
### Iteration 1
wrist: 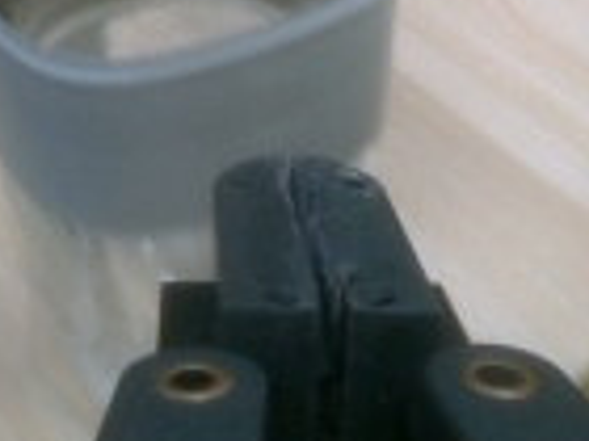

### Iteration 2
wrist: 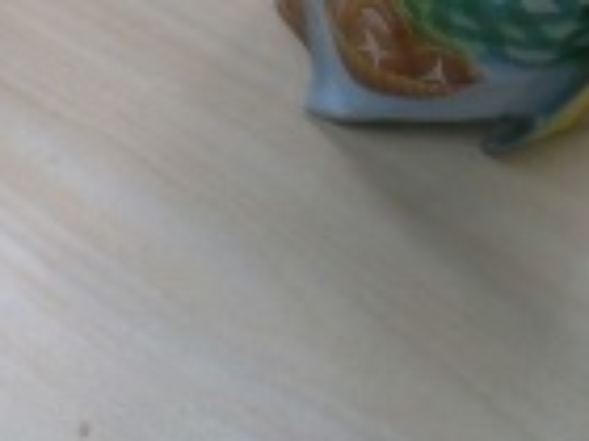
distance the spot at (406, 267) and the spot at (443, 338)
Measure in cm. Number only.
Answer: 1.6
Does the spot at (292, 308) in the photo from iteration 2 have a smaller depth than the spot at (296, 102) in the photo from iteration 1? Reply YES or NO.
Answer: NO
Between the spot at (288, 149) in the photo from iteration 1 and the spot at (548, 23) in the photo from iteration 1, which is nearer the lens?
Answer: spot at (288, 149) in the photo from iteration 1
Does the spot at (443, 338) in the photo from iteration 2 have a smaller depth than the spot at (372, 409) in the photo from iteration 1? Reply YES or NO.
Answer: NO
